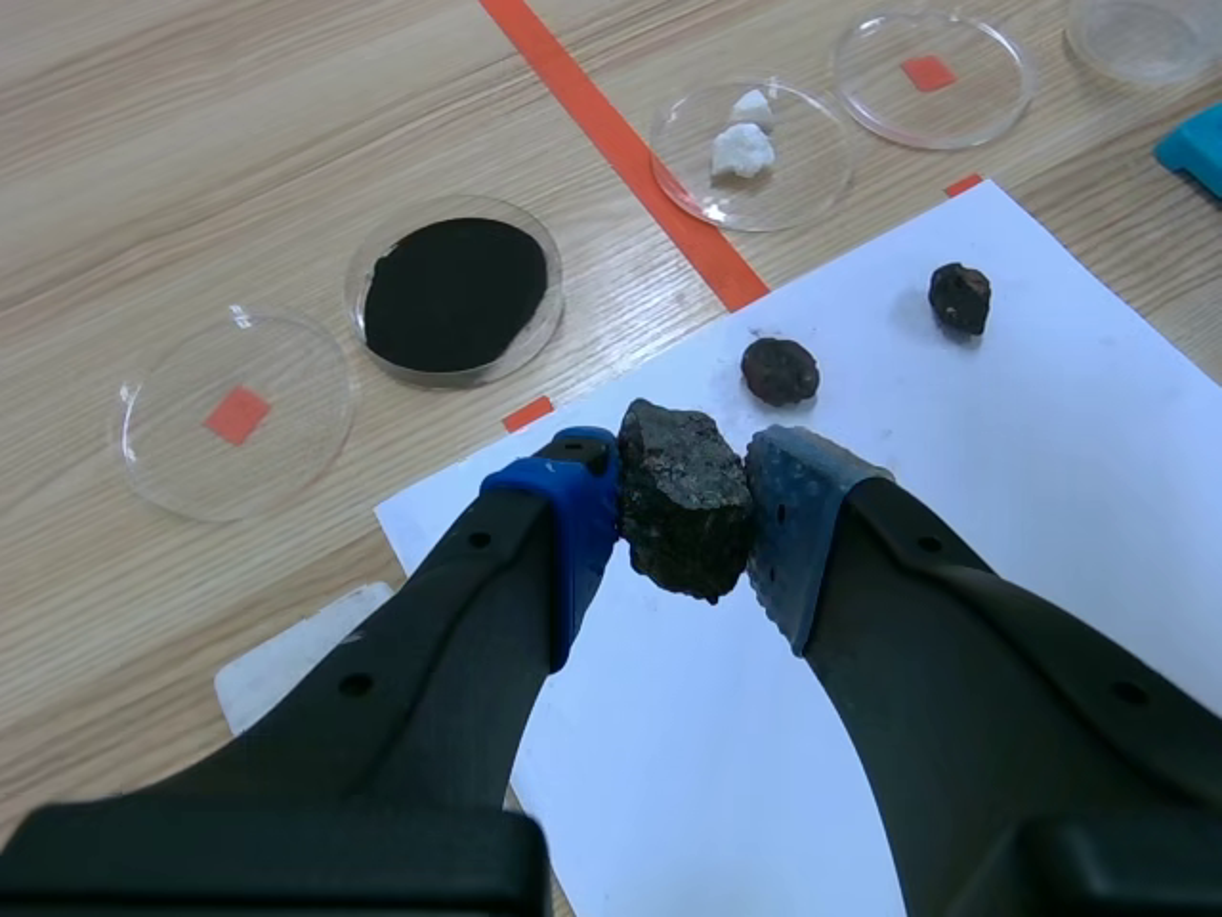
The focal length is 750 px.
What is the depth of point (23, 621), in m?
0.260
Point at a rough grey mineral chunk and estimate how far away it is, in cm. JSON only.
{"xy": [684, 497], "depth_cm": 13.7}
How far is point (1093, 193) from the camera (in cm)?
32.7
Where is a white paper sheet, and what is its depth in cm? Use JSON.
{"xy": [690, 774], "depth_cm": 23.3}
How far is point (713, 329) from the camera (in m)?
0.302
